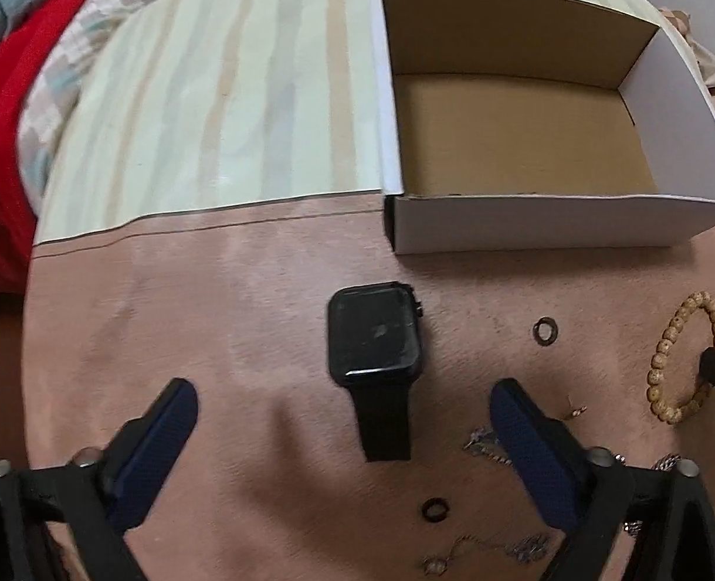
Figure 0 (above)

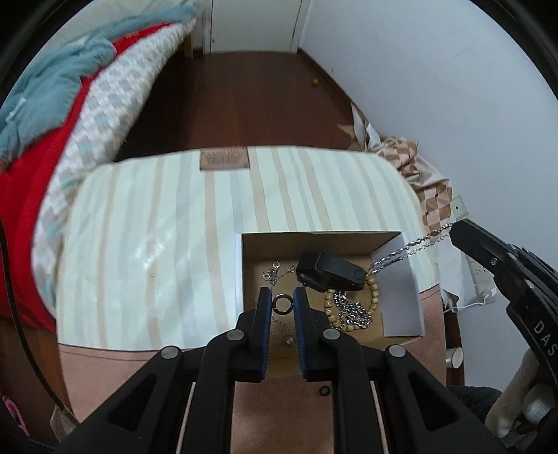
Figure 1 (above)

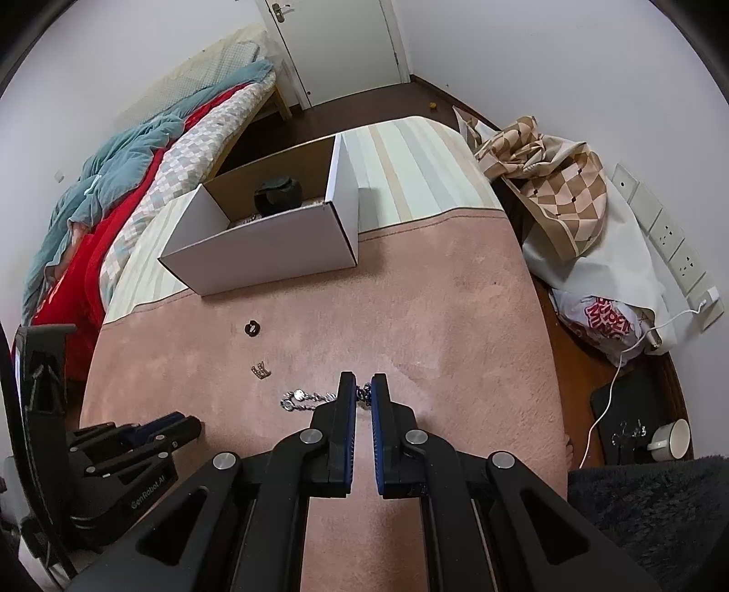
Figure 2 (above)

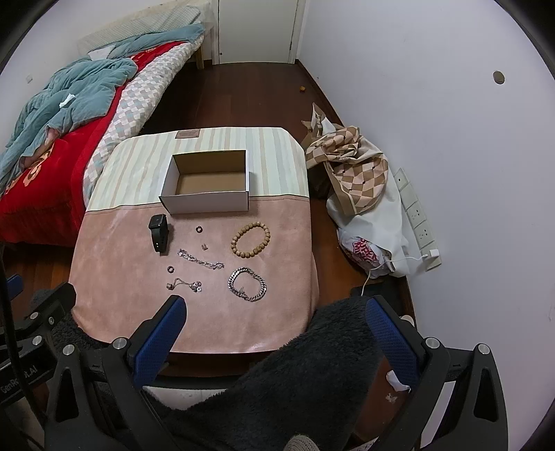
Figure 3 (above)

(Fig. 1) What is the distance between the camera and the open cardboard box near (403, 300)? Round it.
approx. 21 centimetres
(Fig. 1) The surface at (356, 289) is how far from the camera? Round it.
approx. 21 centimetres
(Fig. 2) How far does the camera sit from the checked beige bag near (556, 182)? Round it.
approx. 52 centimetres
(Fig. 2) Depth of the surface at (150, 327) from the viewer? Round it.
approx. 28 centimetres
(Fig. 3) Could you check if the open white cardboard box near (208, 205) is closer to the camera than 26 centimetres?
no
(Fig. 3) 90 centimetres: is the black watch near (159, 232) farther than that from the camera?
no
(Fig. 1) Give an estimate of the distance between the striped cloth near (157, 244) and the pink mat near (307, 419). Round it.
approx. 28 centimetres
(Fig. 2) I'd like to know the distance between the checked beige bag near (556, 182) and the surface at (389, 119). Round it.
approx. 122 centimetres
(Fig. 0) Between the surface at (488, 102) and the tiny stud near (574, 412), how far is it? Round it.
approx. 18 centimetres
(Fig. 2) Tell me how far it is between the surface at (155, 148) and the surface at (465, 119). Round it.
approx. 103 centimetres
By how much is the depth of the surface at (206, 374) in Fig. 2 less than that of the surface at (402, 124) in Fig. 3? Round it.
50 centimetres
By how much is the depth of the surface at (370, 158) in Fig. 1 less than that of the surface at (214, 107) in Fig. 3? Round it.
100 centimetres
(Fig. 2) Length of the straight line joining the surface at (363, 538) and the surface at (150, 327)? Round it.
approx. 32 centimetres
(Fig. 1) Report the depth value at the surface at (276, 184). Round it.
approx. 29 centimetres
